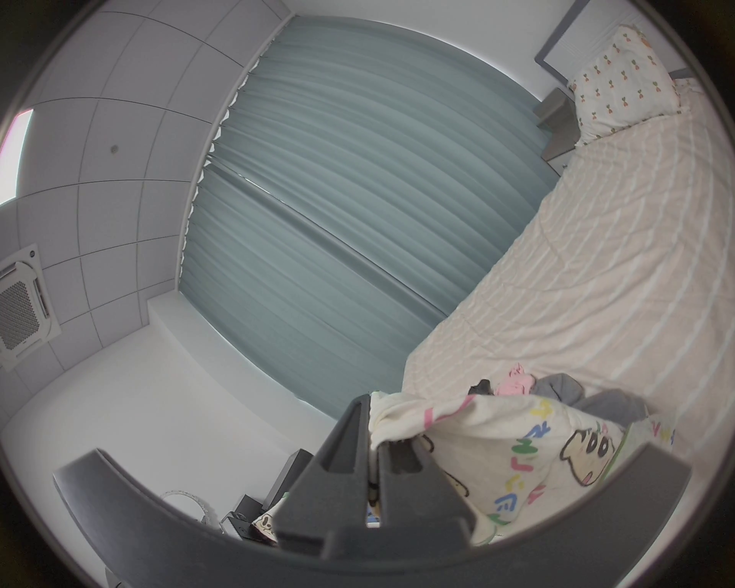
When the point at (x=215, y=407) and the point at (x=421, y=240) are compared by camera distance, the farther is the point at (x=215, y=407).
Comparing how far the point at (x=255, y=347) and the point at (x=214, y=207) are from the camera, the nearer is the point at (x=214, y=207).
In this photo, of the point at (x=327, y=164) and the point at (x=334, y=327), the one closer to the camera is the point at (x=327, y=164).
The point at (x=252, y=430) has a depth from the camera of 1.68 m.
In the real scene, the point at (x=252, y=430) and the point at (x=334, y=327) are separated by 1.53 m, point to point.
Between the point at (x=255, y=347) and the point at (x=215, y=407), the distance is 0.84 m.
